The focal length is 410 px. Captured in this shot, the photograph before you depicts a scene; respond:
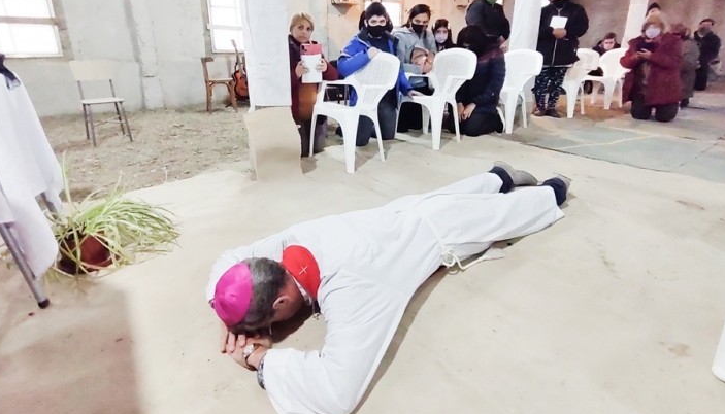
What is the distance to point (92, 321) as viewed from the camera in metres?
1.36

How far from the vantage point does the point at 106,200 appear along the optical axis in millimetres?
1833

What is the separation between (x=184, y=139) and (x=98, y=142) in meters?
0.77

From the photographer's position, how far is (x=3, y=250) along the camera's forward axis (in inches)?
69.4

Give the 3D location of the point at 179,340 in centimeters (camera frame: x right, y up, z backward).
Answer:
(-57, -42, -128)

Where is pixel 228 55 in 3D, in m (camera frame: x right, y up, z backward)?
(-2.06, 2.33, -6.18)

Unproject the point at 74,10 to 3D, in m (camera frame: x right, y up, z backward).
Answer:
(-3.46, 2.36, -4.77)

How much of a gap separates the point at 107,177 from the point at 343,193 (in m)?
1.69

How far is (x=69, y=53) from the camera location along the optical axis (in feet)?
16.0

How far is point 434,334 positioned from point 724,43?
11.3 meters

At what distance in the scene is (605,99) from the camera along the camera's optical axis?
549 centimetres

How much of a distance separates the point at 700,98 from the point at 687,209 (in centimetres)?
584

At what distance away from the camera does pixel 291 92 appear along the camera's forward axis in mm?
2981

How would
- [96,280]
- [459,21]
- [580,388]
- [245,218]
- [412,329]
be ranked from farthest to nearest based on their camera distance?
[459,21], [245,218], [96,280], [412,329], [580,388]

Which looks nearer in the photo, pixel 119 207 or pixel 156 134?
pixel 119 207

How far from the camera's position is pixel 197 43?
583cm

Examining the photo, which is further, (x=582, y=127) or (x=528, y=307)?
(x=582, y=127)

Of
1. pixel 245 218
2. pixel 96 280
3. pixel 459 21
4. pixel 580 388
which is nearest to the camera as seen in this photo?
pixel 580 388

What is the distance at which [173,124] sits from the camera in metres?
4.69

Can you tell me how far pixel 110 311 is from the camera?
1.41 m

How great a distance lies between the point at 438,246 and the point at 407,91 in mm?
2439

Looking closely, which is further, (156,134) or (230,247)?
(156,134)

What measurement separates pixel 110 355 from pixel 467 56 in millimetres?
3141
